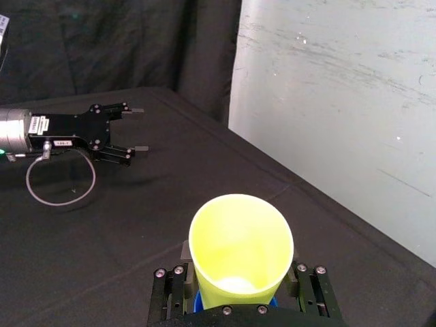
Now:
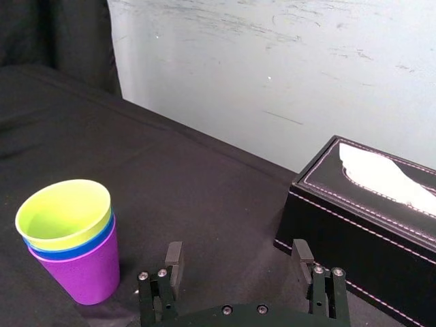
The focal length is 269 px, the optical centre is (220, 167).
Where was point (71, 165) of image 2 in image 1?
[195, 205]
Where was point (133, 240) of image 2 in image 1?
hidden
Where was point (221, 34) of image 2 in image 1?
[348, 83]
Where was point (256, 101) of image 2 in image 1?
[374, 158]
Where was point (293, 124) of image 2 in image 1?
[418, 193]
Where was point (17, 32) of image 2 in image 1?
[156, 60]
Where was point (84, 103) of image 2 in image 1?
[205, 136]
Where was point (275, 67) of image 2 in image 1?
[409, 128]
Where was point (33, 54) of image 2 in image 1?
[162, 79]
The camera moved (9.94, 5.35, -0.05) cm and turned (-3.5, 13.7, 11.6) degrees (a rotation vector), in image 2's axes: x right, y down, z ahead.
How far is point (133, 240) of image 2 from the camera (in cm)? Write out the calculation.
Same point in image 1: hidden, so can't triangulate
Depth ≈ 30.4 cm
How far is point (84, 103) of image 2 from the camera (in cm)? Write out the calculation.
Same point in image 1: (205, 136)
Lens distortion: small
Corrected for the turn = (205, 136) rotated by (3.5, -13.7, -11.6) degrees = (130, 128)
Disparity in x = 130 - 84 = 46 px
Pixels from centre = 130 - 220 = -90 px
Depth = (focal length × move right - pixels from centre × move ahead) / disparity = (269 × 9.94 - (-90) × (-0.05)) / 46 = (2673.86 - 4.5) / 46 = 2669.36 / 46 = 58.0 cm
